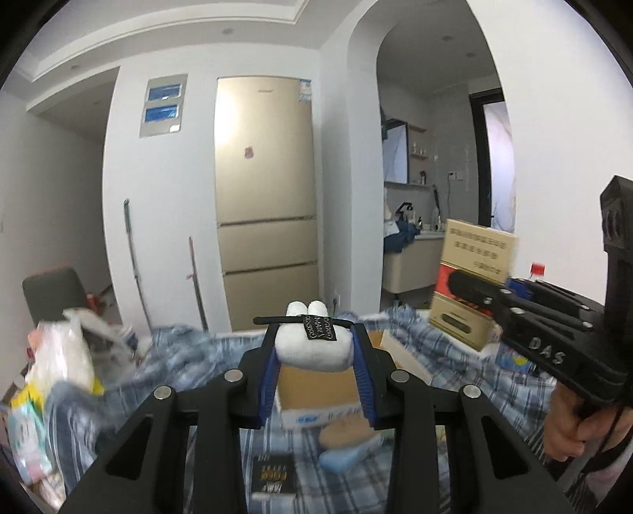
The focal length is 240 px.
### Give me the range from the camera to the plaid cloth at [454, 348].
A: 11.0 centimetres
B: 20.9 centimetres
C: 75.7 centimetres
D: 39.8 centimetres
D

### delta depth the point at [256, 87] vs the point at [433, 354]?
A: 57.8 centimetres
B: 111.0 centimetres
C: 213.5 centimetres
A

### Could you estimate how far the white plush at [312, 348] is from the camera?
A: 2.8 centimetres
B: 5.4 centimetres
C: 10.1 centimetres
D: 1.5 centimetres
C

